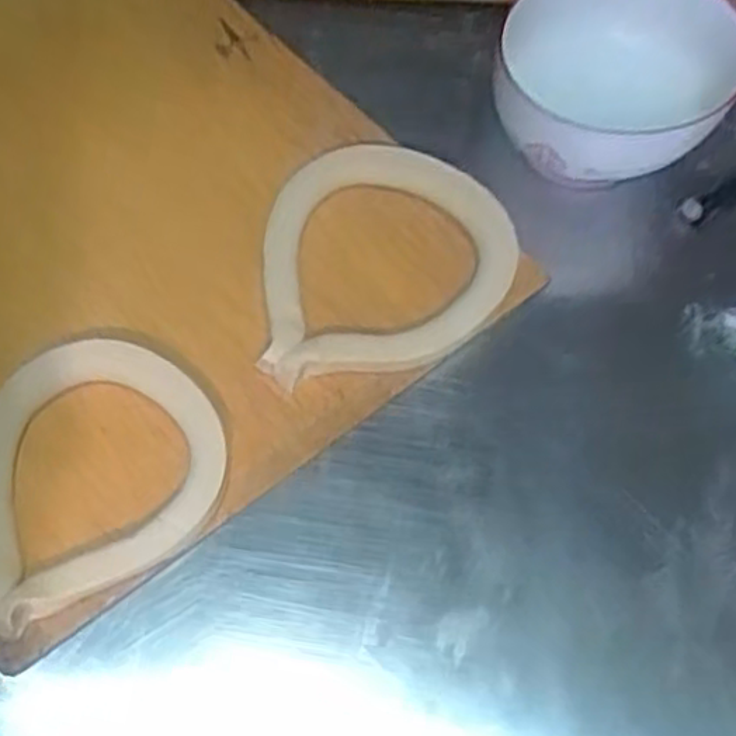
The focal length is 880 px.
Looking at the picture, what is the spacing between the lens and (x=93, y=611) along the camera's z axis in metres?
0.441

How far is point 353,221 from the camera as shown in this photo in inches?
23.42

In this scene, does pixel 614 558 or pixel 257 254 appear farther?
pixel 257 254

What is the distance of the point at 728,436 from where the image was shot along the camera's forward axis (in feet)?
1.807

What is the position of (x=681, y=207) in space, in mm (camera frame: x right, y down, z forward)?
(186, -93, 632)

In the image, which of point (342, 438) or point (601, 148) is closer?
point (342, 438)

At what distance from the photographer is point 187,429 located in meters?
0.496

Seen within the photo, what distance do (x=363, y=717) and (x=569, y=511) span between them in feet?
0.536

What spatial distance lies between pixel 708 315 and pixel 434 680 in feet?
0.944

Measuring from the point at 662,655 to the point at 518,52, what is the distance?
0.368 metres

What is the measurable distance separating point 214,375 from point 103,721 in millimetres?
208

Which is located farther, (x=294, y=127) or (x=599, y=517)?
(x=294, y=127)

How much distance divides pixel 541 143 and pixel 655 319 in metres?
0.127

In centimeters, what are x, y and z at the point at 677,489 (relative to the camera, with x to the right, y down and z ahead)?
(16.4, 7.2, 53.0)

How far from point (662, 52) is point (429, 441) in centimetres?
29.1

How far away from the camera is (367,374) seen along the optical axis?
0.538 meters

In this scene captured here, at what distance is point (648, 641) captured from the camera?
0.484 metres

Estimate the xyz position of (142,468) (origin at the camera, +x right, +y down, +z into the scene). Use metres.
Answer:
(-0.129, 0.057, 0.487)

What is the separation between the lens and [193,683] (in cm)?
44.1

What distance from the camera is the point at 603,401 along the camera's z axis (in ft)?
1.825

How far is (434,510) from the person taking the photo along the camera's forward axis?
50.5 centimetres
